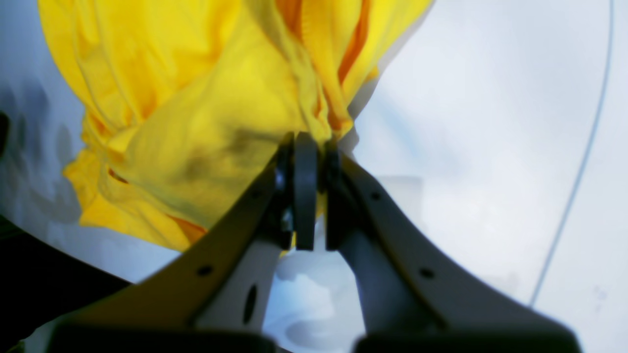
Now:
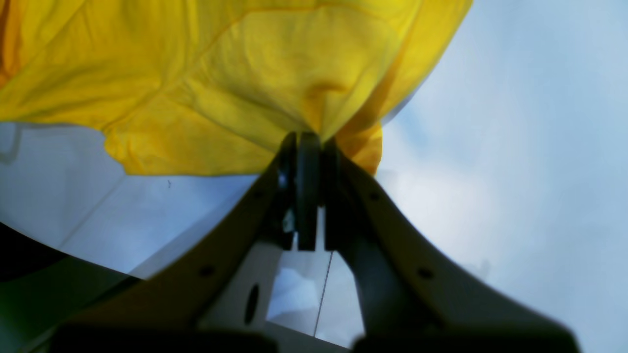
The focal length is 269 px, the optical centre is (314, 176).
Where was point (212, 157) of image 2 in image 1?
hidden
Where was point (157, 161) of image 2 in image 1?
hidden
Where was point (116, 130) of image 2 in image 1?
hidden
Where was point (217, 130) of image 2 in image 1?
hidden
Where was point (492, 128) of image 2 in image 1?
out of view
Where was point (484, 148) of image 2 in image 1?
out of view
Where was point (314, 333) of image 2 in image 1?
out of view
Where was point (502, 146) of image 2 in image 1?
out of view
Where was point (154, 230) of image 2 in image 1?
[284, 292]
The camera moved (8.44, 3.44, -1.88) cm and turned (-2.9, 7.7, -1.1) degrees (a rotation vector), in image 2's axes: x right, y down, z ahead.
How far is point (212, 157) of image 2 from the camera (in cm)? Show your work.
In image 1: hidden, so can't triangulate
Estimated depth ≈ 18.6 cm
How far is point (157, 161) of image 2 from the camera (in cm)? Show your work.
In image 1: hidden, so can't triangulate
Estimated depth ≈ 19.3 cm
